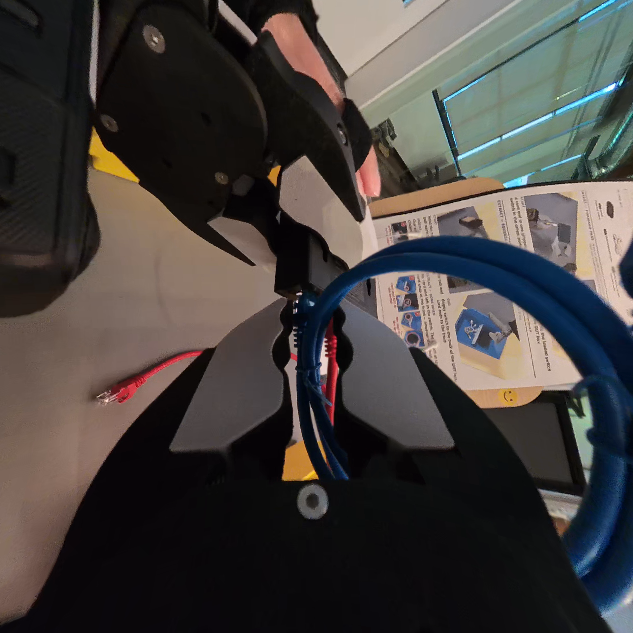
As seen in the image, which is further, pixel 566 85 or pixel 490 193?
pixel 566 85

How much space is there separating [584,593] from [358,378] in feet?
0.184

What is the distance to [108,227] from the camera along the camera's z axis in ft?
0.886

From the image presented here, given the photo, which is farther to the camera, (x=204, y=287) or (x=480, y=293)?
(x=480, y=293)

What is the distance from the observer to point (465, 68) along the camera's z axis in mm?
2612

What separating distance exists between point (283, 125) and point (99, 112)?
0.069m

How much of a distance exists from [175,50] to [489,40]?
3.816 meters

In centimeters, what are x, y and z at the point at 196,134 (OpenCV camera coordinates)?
(-4.5, -6.8, 9.9)

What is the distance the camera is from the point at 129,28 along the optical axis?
2.98 inches

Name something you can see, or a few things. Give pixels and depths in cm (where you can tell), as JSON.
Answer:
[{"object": "instruction sheet", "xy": [526, 336], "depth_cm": 37.6}, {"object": "blue cord", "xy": [479, 260]}, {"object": "switch", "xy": [301, 270], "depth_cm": 13.4}, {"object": "loose red plug", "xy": [116, 394], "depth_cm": 24.8}, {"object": "grey table", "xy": [137, 291], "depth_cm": 28.2}]

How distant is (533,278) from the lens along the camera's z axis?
0.204 feet

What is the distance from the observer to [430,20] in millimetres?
2455

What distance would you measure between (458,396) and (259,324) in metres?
0.073

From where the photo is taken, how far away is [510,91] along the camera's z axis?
11.593 feet

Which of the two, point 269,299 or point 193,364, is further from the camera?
point 269,299

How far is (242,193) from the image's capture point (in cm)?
14.3

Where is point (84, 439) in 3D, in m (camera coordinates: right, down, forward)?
(-0.201, 0.107, 0.231)

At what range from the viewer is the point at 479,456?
0.062m
